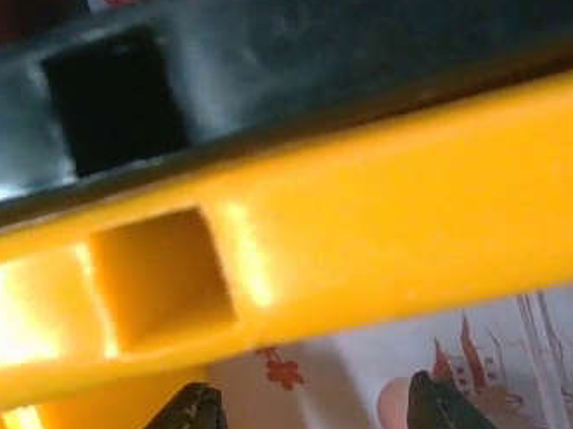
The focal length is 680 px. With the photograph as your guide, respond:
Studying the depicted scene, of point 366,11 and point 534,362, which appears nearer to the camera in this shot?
point 366,11

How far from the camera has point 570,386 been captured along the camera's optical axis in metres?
0.098

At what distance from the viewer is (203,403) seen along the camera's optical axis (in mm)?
89

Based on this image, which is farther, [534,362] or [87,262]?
[534,362]

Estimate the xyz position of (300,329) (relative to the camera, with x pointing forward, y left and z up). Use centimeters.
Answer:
(3.8, -0.1, -0.6)

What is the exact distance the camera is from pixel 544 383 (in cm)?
9.9

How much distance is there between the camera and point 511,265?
0.114ft

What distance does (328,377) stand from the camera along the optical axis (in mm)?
109

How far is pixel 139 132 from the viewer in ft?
0.123

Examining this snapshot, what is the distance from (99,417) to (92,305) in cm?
5.2

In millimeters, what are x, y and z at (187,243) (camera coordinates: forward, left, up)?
(43, 6, -2)

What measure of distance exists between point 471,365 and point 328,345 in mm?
22

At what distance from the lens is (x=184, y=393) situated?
0.289ft

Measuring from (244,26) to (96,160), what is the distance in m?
0.011

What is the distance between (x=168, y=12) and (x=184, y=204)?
0.034 ft

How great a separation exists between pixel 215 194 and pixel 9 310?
14mm

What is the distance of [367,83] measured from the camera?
3.4cm

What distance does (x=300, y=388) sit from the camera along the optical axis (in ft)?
0.363

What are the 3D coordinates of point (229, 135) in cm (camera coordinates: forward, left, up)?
(3.7, 0.3, 0.4)

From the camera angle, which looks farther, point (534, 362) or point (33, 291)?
point (534, 362)
